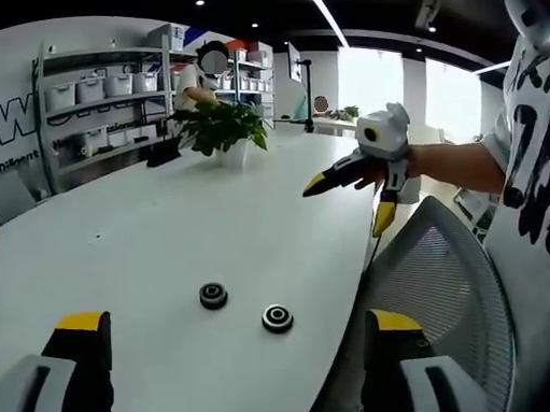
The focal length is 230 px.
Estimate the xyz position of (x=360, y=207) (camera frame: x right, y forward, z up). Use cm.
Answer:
(25.2, 64.2, -0.2)

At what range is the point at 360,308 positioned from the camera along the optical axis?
0.337 metres

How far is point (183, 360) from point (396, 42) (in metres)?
5.867

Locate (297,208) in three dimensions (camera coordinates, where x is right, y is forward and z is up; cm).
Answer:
(6.2, 62.4, -0.6)

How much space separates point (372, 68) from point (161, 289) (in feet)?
18.503

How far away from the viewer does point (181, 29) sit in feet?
6.760

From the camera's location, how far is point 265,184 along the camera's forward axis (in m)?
0.782

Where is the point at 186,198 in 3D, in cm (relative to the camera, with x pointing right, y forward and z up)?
(-27.5, 67.6, 2.5)

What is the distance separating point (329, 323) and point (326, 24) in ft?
16.636

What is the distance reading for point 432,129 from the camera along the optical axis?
4.078m

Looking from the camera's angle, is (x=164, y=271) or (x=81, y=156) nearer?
(x=164, y=271)

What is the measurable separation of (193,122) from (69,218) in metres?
0.616

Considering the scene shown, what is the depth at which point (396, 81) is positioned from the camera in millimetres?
4074

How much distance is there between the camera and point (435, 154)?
312mm

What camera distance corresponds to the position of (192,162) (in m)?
1.048

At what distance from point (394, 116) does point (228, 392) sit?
0.415 metres

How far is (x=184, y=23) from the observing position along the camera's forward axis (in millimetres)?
2540

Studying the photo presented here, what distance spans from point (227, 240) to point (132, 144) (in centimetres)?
208.7

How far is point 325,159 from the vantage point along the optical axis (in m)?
1.093

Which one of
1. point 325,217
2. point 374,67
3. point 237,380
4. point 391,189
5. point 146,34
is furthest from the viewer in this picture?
point 374,67

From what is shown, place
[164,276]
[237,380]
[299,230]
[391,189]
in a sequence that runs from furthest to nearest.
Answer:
[299,230], [164,276], [391,189], [237,380]

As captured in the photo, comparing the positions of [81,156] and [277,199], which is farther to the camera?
[81,156]

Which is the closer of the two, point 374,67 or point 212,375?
point 212,375
